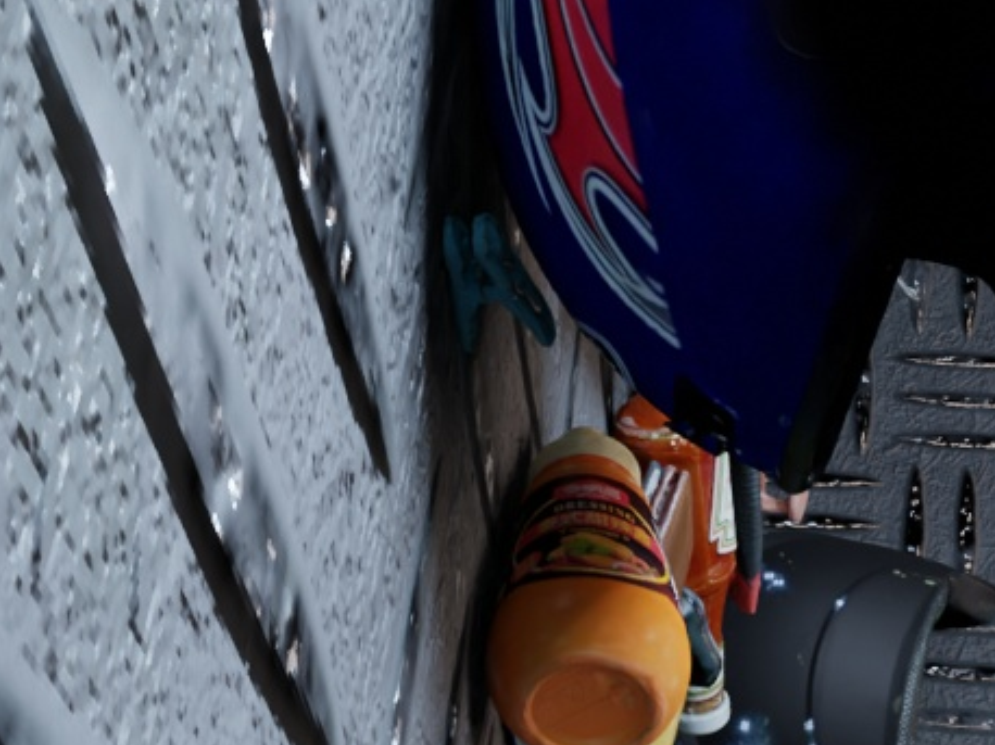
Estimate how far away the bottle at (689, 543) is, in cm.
108.2
